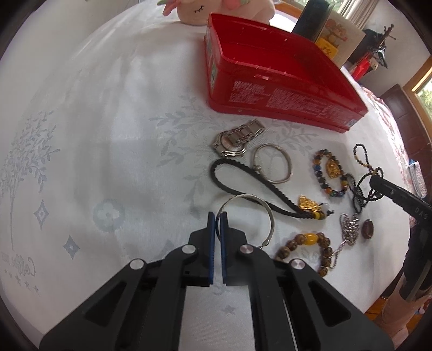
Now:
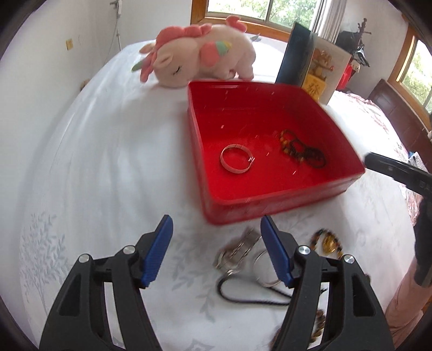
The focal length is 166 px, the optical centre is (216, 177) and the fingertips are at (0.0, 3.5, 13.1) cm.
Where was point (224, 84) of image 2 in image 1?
[242, 21]
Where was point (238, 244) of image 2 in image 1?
[239, 127]
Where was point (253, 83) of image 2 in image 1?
[269, 26]
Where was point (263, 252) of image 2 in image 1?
[265, 146]
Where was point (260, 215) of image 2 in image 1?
[264, 109]
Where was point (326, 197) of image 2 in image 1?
[331, 125]
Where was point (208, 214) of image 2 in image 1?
[212, 97]
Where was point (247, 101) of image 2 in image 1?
[261, 40]
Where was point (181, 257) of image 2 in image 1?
[175, 132]
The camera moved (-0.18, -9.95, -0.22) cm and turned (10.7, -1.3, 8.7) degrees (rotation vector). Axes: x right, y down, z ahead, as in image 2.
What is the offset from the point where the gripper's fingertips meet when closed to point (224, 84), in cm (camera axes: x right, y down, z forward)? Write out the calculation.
Match in image 1: (242, 21)
Lens distortion: too large to triangulate
Depth ≈ 26.8 cm
Right of the camera ≈ 1.5 cm
Down from the camera ≈ -17.0 cm
From the fingertips = (right, down, depth) - fingertips = (1.5, -17.0, 26.8) - (0.0, 3.5, 13.1) = (1.5, -20.5, 13.7) cm
Between the fingers? no
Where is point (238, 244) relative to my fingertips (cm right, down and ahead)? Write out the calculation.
Match in image 1: (239, 127)
Lens distortion: small
Without the rotation = (239, 127) rotated by (-10.7, 1.3, -8.7) degrees = (237, 156)
Parallax in y = 156 - 244 = -88 px
Pixels from centre = 156 - 177 = -21 px
Depth = (focal length * move down - pixels from centre * move ahead) / parallax = (166 * (-9.95) - (-21) * (-0.22)) / (-88) = (-1651.7 - 4.62) / (-88) = -1656.32 / (-88) = 18.8 cm
Right of the camera ≈ 2.6 cm
Down from the camera ≈ 8.0 cm
From the fingertips = (right, down, depth) - fingertips = (2.6, 8.0, 18.8) - (0.0, 3.5, 13.1) = (2.6, 4.5, 5.7) cm
Between the fingers? no
